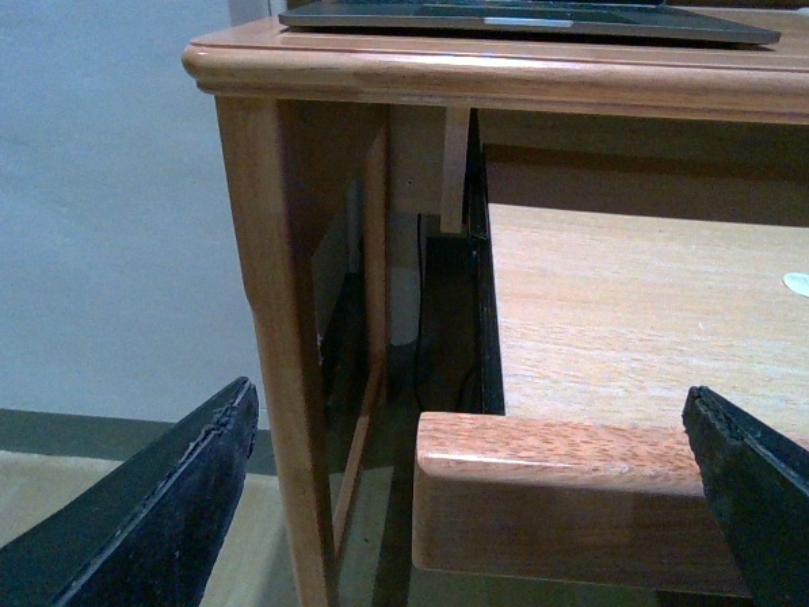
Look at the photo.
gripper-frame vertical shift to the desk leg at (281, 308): 133 millimeters down.
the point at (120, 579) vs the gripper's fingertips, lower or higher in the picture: Lower.
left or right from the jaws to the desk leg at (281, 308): Left.
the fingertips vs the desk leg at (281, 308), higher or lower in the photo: Lower.
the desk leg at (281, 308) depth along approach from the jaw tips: 247 millimeters.
